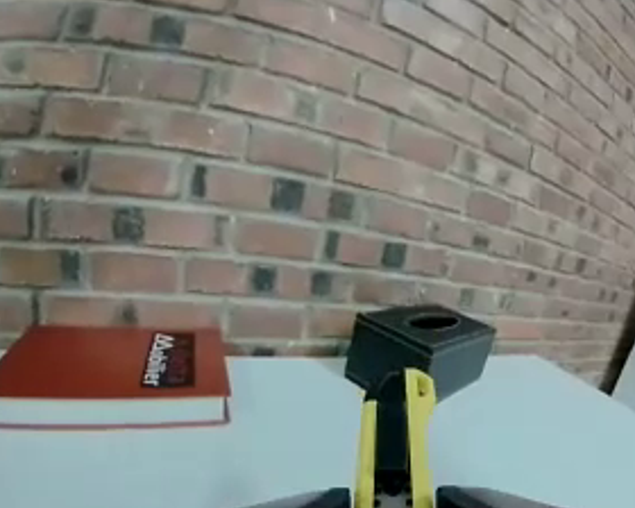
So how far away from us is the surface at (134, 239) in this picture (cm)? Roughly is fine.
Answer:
41
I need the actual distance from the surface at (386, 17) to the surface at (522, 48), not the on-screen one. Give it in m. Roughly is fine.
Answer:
0.27
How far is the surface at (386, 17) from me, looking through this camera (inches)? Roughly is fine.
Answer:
17
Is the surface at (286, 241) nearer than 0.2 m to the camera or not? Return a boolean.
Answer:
false
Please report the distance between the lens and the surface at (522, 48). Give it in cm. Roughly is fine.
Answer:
51
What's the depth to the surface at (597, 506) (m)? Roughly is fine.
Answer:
0.21
